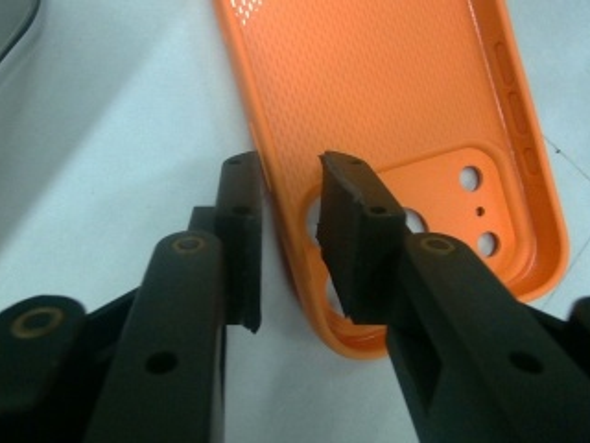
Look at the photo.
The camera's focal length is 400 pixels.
Prompt: From where this photo was taken, how far away is the spot at x=589, y=244?
a: 0.276 metres b: 0.137 metres c: 0.068 metres d: 0.034 metres
Response: b

Prompt: Say which is nearer to the lens: the spot at x=441, y=181 or the spot at x=257, y=226.
a: the spot at x=441, y=181 b: the spot at x=257, y=226
Response: b

Prompt: Tell me the distance from the viewpoint to the spot at x=482, y=172.
a: 0.122 metres b: 0.057 metres
Response: a

Prompt: Has the spot at x=277, y=290 got more than 0.26 metres of space between it and the camera?
a: Yes b: No
Response: b

Prompt: Does the camera see the spot at x=587, y=416 at a greater distance than the spot at x=347, y=93?
a: Yes b: No
Response: b

Prompt: Not the pixel distance, the real one: how far is the spot at x=441, y=181 from the spot at x=589, y=244?
a: 0.030 metres b: 0.060 metres
Response: b

